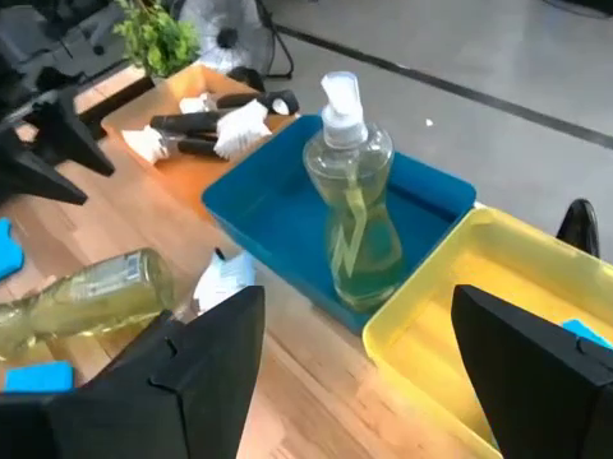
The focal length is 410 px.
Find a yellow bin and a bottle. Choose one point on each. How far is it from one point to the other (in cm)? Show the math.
Yellow bin: pixel (498, 255), depth ≈ 42.2 cm
Bottle: pixel (120, 291), depth ≈ 41.0 cm
Difference in the image plane ≈ 38.3 cm
Depth difference = 42.2 - 41.0 = 1.2 cm
Straight-line distance = √(difference in the image plane² + depth difference²) = √(38.3² + 1.2²) = 38.3 cm
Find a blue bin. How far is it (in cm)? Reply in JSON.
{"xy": [264, 204], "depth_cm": 53.9}
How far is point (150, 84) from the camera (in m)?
0.771
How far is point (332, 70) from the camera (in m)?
2.354
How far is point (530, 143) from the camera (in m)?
1.742
